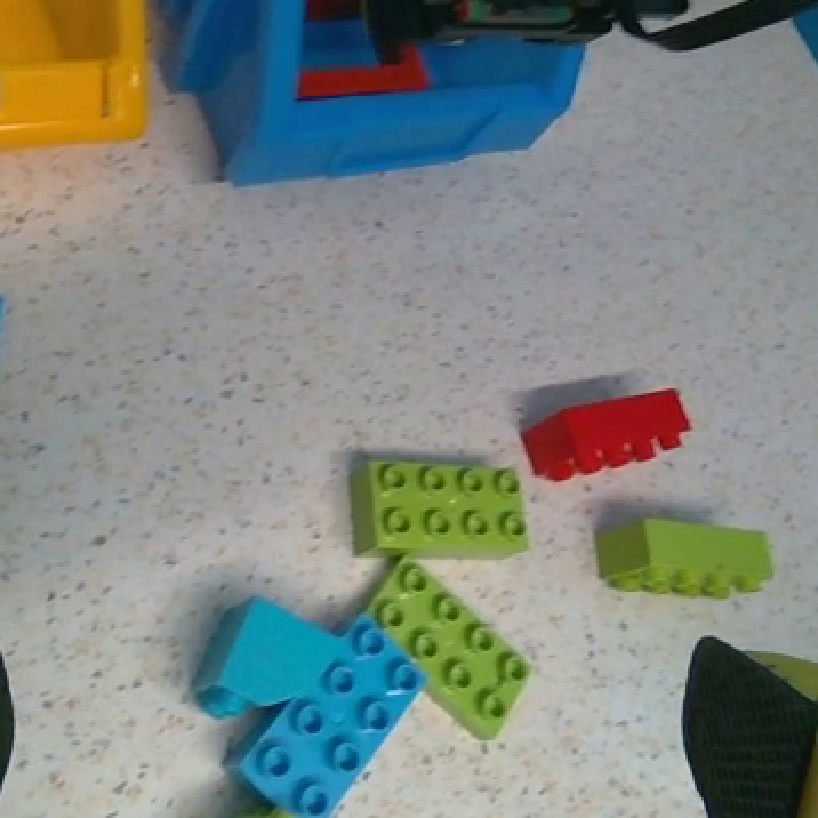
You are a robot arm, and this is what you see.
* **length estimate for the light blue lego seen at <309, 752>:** 6.2 centimetres
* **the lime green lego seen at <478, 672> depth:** 31.3 centimetres
